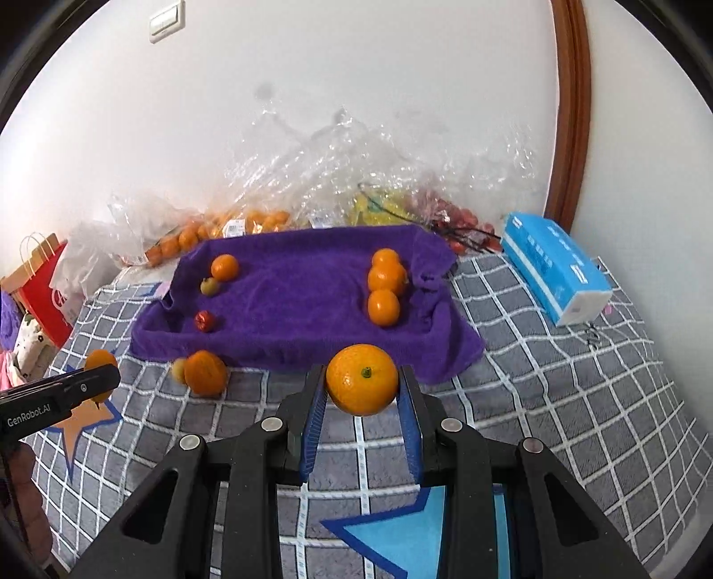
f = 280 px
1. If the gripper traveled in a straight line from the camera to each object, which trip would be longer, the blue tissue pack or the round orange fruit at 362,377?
The blue tissue pack.
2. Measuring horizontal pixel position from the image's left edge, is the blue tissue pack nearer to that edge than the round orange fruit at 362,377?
No.
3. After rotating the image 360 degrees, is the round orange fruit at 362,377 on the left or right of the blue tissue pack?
Left.
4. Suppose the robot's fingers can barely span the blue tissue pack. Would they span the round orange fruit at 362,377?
Yes.
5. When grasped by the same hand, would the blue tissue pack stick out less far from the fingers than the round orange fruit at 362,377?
No.
